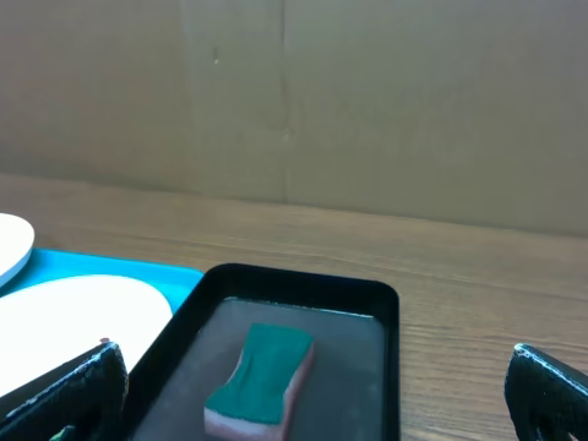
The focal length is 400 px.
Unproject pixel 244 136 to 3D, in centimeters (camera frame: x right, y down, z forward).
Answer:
(-7.6, -13.1, 62.3)

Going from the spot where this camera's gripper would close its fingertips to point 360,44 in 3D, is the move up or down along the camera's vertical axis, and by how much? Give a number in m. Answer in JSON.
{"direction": "up", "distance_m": 0.266}

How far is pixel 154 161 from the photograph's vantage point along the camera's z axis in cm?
69.1

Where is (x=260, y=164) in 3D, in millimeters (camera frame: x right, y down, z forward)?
(-53, -89, 637)

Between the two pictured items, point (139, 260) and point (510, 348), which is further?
point (139, 260)

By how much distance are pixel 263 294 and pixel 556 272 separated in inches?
14.02

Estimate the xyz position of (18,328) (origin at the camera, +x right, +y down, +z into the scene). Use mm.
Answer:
(-247, 98, 368)

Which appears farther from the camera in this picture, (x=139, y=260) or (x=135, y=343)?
(x=139, y=260)

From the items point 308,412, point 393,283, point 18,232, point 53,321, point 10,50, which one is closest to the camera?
point 308,412

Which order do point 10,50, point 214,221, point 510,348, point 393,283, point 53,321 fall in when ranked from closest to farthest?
point 510,348 < point 53,321 < point 393,283 < point 214,221 < point 10,50

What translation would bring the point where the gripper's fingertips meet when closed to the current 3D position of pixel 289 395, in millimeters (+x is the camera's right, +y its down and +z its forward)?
(-7, 89, 186)

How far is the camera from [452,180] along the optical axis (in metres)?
0.564

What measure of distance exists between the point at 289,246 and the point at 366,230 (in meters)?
0.119

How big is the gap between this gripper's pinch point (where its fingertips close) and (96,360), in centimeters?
4.8

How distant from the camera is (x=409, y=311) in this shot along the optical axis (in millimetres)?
401

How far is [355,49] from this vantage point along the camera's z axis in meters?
0.521

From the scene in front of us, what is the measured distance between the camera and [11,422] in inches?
2.50

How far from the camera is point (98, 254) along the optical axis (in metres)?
0.507

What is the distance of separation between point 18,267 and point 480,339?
474 millimetres

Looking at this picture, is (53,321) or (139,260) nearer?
(53,321)

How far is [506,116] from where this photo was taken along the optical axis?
0.505m

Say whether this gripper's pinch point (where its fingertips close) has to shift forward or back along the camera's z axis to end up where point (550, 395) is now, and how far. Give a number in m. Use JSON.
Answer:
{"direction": "back", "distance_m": 0.020}

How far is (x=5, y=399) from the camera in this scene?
0.068 meters

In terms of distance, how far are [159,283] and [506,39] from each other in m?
0.497

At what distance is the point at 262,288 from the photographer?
40.6 cm

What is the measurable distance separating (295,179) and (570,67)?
0.392 meters

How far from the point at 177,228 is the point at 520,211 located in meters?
0.493
